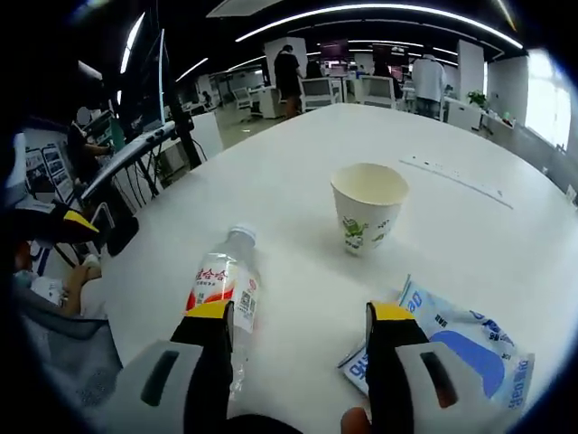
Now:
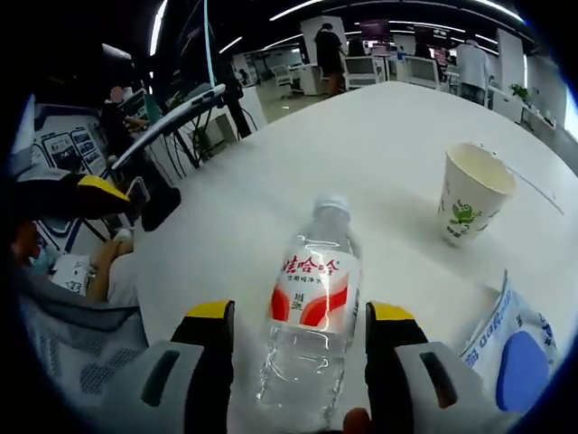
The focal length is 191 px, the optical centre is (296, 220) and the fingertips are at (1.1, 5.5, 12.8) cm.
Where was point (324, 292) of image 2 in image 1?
[215, 292]
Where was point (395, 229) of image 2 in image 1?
[301, 246]
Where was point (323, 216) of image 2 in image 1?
[232, 239]
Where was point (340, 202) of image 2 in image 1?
[243, 227]
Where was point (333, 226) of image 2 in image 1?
[238, 246]
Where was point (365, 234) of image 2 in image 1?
[273, 252]
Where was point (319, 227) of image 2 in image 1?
[227, 247]
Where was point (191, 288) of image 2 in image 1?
[148, 309]
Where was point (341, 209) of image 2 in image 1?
[245, 232]
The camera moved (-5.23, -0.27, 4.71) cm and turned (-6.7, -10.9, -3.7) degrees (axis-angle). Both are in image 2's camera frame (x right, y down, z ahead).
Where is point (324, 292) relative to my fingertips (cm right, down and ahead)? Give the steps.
In image 1: (215, 292)
Lens distortion: too large to triangulate
Depth by eye: about 9.5 cm
Right of the camera: about 1.5 cm
Down from the camera: about 3.8 cm
Offset = (right, down, depth) - fingertips = (1.5, 3.8, 9.5) - (1.1, 5.5, 12.8) = (0.4, -1.7, -3.3) cm
Between the fingers? maybe
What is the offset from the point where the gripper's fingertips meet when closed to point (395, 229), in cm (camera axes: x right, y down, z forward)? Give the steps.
In image 1: (301, 246)
Lens distortion: too large to triangulate
Depth by eye: about 17.1 cm
Right of the camera: about 9.7 cm
Down from the camera: about 0.9 cm
Offset = (right, down, depth) - fingertips = (9.7, 0.9, 17.1) - (1.1, 5.5, 12.8) = (8.6, -4.6, 4.3) cm
Between the fingers? no
